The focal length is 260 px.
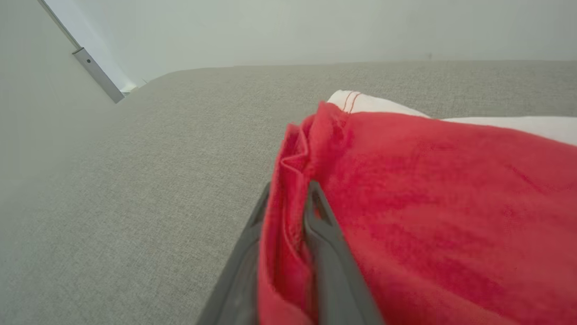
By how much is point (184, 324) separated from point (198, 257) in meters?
0.037

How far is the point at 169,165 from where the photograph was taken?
0.766ft

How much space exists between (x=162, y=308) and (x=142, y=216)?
7.5cm

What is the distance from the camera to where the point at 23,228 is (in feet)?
0.736

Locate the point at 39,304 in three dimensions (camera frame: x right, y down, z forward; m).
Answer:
(-0.168, 0.096, 0.174)

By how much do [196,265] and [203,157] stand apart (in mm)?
98

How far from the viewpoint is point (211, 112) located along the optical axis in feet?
0.930

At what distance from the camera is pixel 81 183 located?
245 millimetres

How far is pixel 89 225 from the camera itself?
20.7 cm

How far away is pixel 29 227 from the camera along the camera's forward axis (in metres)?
0.224

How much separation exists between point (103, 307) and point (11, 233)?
0.145 m

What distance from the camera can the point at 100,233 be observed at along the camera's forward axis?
0.652ft

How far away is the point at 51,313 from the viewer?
167 millimetres

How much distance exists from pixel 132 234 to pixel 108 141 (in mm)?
145

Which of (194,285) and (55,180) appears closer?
(194,285)

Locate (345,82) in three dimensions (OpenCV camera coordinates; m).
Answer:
(0.062, -0.088, 0.279)

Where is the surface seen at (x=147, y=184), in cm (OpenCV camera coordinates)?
(-11.8, 1.8, 22.3)

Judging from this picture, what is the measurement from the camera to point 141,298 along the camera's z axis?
158 mm

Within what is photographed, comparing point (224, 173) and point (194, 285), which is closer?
point (194, 285)

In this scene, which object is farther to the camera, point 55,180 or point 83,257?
point 55,180

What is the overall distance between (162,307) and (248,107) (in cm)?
19.1
